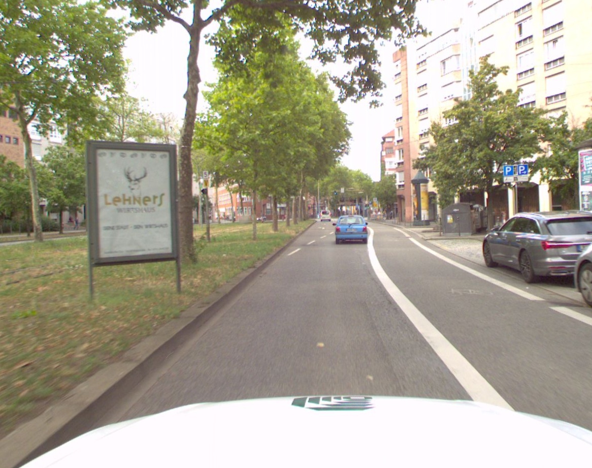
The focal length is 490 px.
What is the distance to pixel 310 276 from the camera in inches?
465

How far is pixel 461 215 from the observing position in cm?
2660

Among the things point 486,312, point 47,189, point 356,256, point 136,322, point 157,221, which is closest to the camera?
point 136,322

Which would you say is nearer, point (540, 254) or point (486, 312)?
point (486, 312)

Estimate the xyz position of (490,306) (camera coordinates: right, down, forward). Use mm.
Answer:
(3129, 1131, 7755)

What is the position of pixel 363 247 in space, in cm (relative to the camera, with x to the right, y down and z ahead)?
(297, 54, 2099)

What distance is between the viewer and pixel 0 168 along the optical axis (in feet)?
142

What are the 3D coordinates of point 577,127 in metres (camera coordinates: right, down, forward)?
(17.14, -6.36, 28.60)

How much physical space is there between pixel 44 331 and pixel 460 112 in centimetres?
2270

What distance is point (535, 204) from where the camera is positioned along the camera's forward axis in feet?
140

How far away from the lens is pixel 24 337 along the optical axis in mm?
5519

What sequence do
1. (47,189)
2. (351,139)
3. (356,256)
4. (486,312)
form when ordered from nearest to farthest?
1. (486,312)
2. (356,256)
3. (47,189)
4. (351,139)

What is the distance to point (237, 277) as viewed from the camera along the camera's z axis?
10.8 metres

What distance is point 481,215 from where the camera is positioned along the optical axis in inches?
1124

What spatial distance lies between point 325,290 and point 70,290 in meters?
4.69

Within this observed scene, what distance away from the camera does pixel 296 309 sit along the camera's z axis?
782cm

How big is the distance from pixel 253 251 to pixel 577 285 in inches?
413

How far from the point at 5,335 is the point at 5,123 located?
67867mm

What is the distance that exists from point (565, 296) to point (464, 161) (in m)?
17.1

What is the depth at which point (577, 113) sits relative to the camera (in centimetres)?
3501

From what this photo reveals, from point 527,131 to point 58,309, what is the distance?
23.5 meters

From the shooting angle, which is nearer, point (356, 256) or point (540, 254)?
point (540, 254)

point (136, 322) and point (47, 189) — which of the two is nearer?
point (136, 322)
